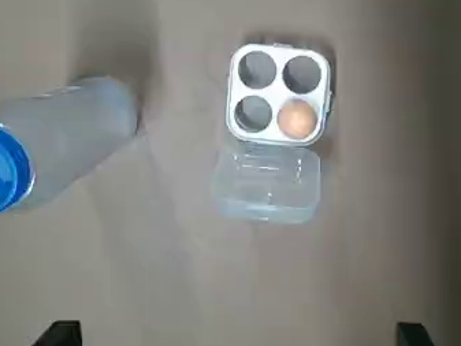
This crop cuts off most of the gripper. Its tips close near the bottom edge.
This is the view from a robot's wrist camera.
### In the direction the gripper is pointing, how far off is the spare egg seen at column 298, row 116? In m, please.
Approx. 0.401 m.

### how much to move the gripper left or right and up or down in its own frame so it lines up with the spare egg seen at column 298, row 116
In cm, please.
Right 3.1 cm and up 4.3 cm.

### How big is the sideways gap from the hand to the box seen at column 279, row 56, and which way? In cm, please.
Right 1.1 cm.

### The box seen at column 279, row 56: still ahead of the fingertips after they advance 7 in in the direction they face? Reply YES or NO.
YES.

